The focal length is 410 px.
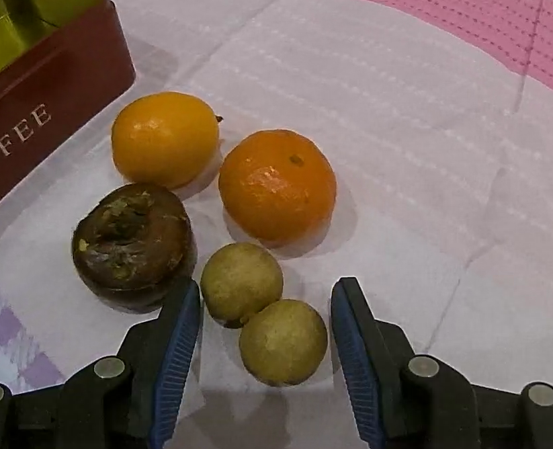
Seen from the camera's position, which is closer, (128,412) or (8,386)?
(128,412)

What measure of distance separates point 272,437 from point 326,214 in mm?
74

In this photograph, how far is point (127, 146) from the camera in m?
0.140

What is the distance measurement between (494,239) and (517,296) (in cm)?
2.5

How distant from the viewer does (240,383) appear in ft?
0.406

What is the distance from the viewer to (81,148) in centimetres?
17.4

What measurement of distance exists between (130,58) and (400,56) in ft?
0.463

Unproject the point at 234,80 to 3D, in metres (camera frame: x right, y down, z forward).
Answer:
(-0.020, -0.070, 0.193)

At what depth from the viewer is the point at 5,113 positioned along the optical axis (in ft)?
0.459

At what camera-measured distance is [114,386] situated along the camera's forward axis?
7.3cm

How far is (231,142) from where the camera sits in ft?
0.565

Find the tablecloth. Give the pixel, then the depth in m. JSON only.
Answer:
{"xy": [402, 144], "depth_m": 0.172}

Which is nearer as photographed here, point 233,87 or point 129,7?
point 233,87

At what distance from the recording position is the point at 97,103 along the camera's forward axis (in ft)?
0.596

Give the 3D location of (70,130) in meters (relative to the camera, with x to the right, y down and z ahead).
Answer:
(-0.098, -0.043, 0.176)

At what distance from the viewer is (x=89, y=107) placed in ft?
0.586

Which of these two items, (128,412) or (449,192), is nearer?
(128,412)
